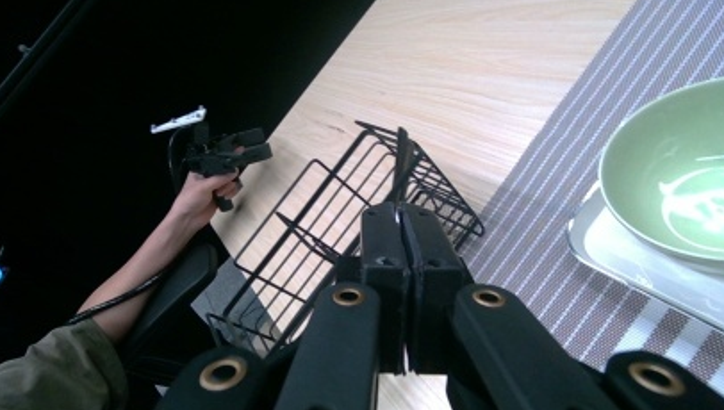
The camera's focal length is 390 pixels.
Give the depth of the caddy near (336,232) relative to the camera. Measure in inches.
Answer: 19 inches or so.
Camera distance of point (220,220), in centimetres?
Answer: Estimated at 71 centimetres.
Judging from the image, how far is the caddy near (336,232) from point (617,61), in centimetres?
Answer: 35 centimetres or so.
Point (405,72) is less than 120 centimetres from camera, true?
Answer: yes
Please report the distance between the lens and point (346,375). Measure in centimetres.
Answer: Point (346,375) sits about 5 centimetres away.
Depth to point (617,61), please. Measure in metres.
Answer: Somewhere near 0.37 metres.
